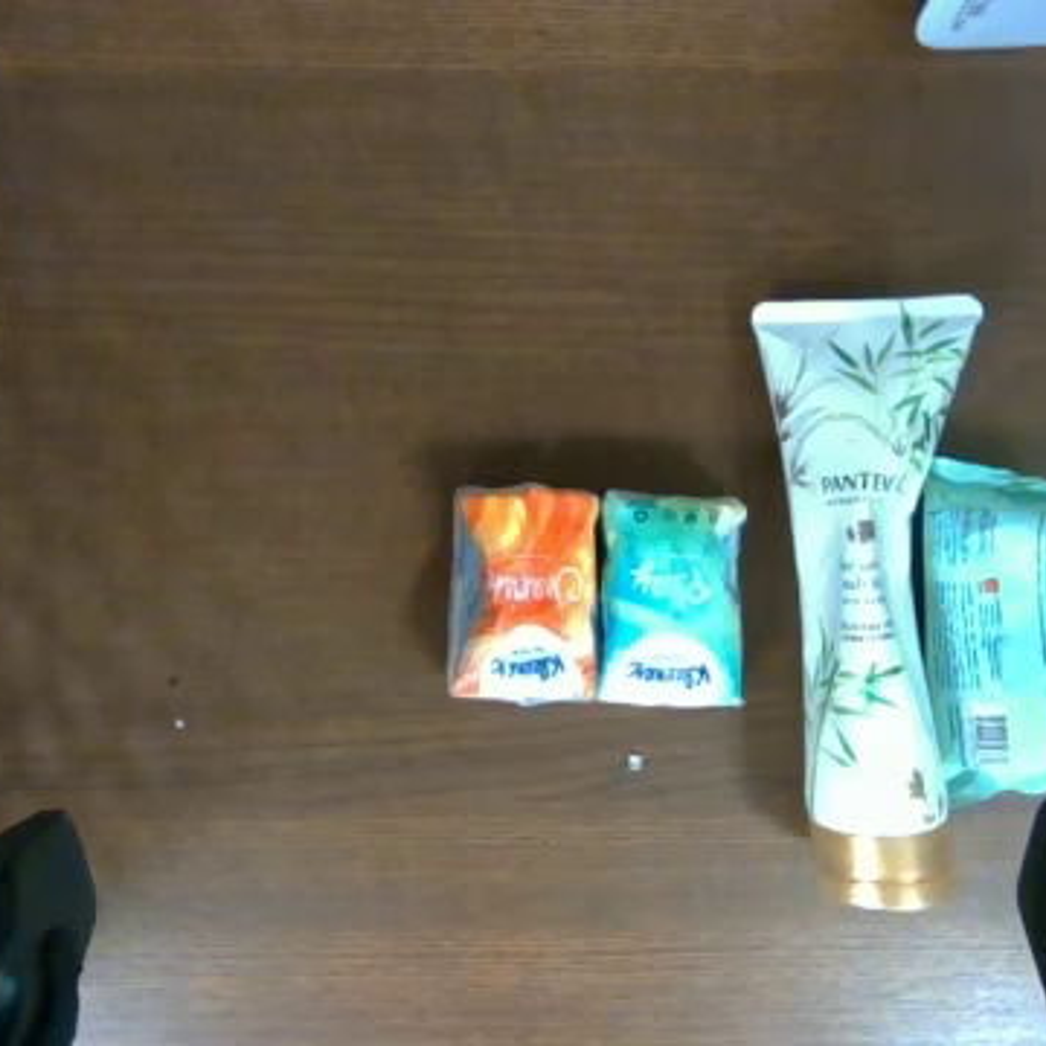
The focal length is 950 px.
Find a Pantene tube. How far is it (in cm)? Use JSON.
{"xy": [861, 358], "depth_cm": 32.2}
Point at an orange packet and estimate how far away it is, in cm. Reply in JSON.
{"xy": [524, 579], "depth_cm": 32.7}
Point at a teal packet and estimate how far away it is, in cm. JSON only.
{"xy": [672, 536], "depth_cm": 32.5}
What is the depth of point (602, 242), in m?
0.352
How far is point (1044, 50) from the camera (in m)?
0.354
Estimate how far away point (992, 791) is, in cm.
34.7
